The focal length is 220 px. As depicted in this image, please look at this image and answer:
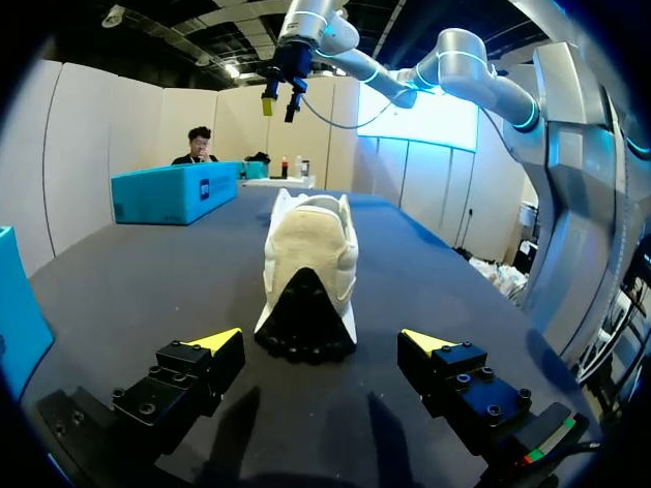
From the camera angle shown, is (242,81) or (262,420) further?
(242,81)

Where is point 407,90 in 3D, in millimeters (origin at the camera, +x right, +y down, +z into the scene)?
(298, -562, 613)

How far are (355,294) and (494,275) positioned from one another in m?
2.32

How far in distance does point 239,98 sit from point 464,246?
3.32 m

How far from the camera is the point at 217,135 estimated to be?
93.54 inches

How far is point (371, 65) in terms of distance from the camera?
20.04 inches

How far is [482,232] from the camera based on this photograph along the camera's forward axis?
7.029 feet

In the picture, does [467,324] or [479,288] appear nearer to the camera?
[467,324]

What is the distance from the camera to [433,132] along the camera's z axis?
4.560 feet

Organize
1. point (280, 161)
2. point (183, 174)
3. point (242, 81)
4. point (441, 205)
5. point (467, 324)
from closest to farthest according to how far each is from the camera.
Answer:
point (467, 324)
point (183, 174)
point (441, 205)
point (280, 161)
point (242, 81)

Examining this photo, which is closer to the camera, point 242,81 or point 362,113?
point 362,113

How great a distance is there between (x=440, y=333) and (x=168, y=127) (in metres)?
2.93

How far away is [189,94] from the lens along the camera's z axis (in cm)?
185.0

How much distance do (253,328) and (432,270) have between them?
30.5 centimetres

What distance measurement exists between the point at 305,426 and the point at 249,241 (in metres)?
0.34

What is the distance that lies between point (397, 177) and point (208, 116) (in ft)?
8.14

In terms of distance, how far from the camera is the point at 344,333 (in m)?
0.17

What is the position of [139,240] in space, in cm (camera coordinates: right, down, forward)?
(-40.0, -1.1, 34.5)

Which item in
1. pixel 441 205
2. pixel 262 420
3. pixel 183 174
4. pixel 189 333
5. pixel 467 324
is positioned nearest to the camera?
pixel 262 420

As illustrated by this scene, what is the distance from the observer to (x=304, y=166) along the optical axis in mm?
2026

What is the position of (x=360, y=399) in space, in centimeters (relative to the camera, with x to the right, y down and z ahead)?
(2.7, 11.8, 13.5)

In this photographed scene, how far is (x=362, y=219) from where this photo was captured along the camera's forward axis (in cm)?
61.3

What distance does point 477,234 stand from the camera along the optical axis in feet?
7.10
